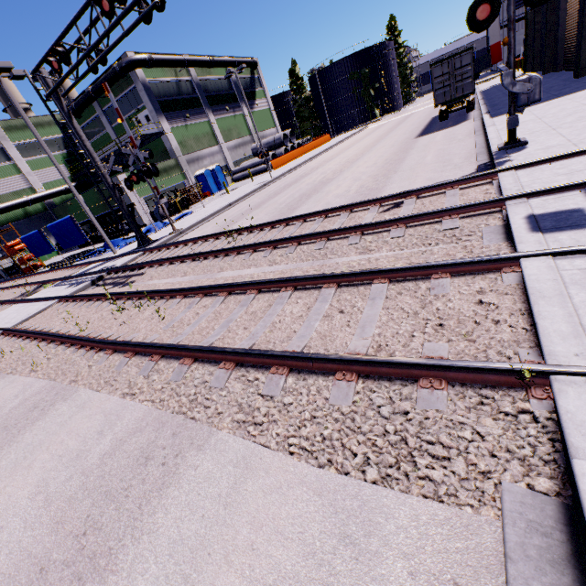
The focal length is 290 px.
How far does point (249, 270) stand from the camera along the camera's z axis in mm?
8117

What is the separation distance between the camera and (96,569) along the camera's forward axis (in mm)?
2646

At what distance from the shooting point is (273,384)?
372 cm

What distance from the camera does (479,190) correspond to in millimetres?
7066

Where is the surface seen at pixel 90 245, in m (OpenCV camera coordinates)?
(-22.80, -5.30, 32.94)

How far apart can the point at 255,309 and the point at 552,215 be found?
521cm

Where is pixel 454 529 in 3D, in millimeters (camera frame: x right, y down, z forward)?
(1132, 1658, 2053)

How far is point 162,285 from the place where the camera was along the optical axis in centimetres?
967

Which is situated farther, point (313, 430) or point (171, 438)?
point (171, 438)

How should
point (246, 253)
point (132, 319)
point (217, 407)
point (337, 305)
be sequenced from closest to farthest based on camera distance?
point (217, 407), point (337, 305), point (132, 319), point (246, 253)

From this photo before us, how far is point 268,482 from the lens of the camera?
2799 millimetres

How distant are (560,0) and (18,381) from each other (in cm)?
3456

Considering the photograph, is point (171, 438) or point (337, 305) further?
point (337, 305)

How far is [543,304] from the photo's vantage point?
3.13 m

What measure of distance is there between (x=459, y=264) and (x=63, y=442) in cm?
646

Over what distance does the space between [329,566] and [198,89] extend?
4529 centimetres

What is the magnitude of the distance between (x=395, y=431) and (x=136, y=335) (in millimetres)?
5966

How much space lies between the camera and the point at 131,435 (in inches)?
158

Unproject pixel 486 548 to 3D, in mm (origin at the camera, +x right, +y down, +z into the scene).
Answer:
(1268, 1676, 1919)

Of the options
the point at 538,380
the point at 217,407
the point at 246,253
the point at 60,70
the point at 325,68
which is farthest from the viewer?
the point at 325,68

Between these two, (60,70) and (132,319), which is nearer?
(132,319)

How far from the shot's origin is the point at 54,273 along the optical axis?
20.7 metres

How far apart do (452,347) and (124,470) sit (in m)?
4.10
